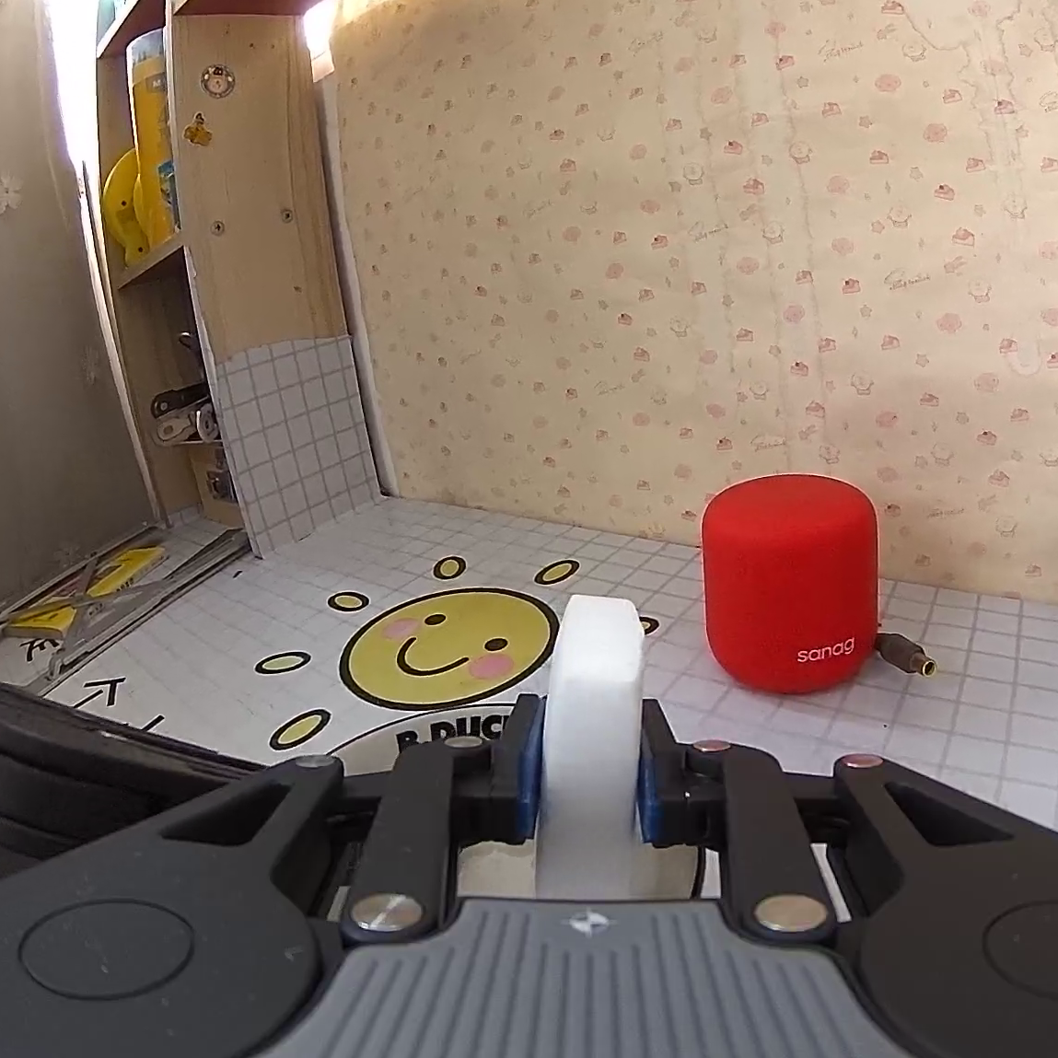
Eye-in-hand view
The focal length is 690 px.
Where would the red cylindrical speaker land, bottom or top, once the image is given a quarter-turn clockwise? bottom
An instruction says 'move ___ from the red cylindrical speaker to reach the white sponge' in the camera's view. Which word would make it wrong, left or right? right
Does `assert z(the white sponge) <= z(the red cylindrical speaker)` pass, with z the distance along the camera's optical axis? yes
